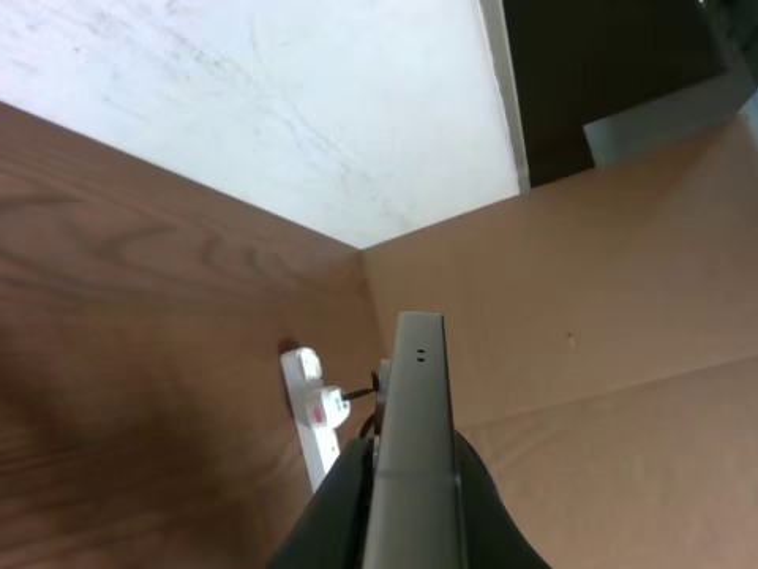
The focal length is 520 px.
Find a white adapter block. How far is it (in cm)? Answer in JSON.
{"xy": [321, 410], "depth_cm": 61.8}
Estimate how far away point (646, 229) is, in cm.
92.7
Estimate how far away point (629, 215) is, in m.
0.939
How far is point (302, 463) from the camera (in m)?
0.632
